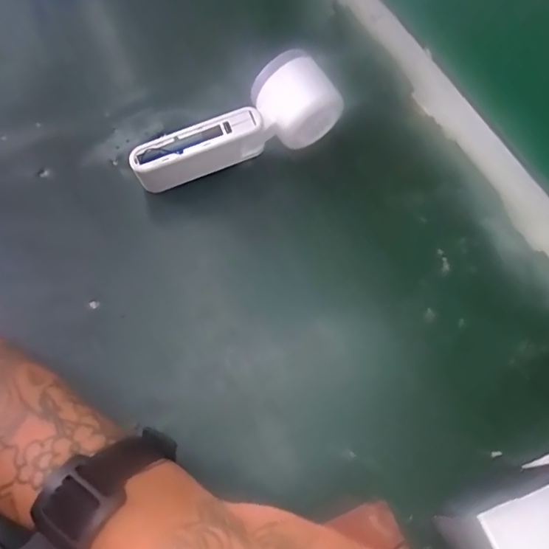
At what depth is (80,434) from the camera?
0.793 ft

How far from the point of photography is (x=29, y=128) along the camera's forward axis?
0.388 metres

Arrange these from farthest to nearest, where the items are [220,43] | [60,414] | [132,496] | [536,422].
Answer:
1. [220,43]
2. [536,422]
3. [60,414]
4. [132,496]

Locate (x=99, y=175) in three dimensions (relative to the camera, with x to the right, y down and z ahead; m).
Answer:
(-0.139, -0.079, 0.388)

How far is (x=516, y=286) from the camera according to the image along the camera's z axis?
345mm

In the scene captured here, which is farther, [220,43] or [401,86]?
[220,43]

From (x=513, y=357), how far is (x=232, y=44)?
0.699 meters

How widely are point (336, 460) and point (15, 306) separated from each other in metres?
0.245

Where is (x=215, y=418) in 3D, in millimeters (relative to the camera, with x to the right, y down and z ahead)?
(-37, 92, 310)

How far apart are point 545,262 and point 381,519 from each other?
218 millimetres

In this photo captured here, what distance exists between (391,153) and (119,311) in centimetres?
24.7

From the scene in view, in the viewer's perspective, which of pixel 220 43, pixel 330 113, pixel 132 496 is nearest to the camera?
pixel 132 496

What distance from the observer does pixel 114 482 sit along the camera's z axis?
0.730 feet

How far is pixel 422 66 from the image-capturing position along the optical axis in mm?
425

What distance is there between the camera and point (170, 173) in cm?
36.5

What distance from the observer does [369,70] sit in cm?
42.3

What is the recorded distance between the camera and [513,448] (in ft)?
0.983

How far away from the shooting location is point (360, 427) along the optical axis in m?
0.312

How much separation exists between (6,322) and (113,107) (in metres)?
0.193

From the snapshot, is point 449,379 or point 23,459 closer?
point 23,459

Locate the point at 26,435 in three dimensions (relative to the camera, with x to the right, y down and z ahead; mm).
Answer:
(-122, 79, 240)

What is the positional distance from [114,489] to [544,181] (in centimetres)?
135.1

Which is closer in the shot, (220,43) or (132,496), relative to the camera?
(132,496)
